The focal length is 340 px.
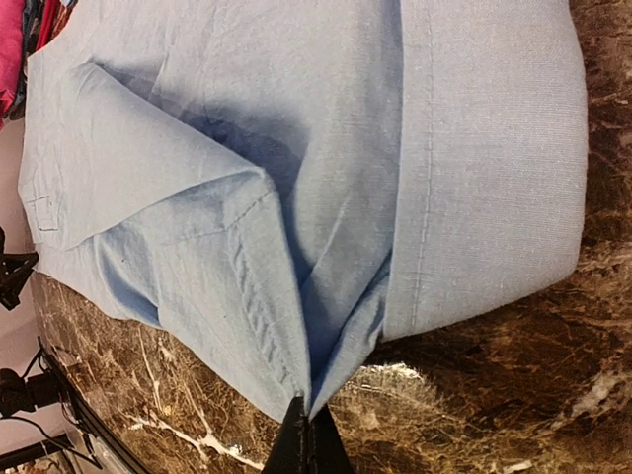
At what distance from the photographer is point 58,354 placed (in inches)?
18.18

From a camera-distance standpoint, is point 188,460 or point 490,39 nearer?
point 490,39

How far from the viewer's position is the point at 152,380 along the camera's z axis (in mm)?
223

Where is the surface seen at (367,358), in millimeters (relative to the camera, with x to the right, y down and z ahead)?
(22, 44, 117)

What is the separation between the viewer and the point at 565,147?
62 mm

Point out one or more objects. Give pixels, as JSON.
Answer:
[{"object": "fabric", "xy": [295, 178]}]

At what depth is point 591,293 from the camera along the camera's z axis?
7.2 centimetres

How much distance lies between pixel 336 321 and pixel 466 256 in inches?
1.56

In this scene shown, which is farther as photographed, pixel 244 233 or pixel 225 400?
pixel 225 400

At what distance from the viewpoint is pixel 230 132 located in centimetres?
13.6

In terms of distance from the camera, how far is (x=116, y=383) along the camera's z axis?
27.9 cm

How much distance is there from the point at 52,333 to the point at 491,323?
64.7 cm

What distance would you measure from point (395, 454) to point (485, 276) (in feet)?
0.283

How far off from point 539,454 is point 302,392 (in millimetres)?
86

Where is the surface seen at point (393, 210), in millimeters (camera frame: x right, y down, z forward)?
(22, -7, 86)

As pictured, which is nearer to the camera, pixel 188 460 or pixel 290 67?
pixel 290 67

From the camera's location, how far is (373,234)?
0.288 feet

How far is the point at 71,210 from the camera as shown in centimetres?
26.5
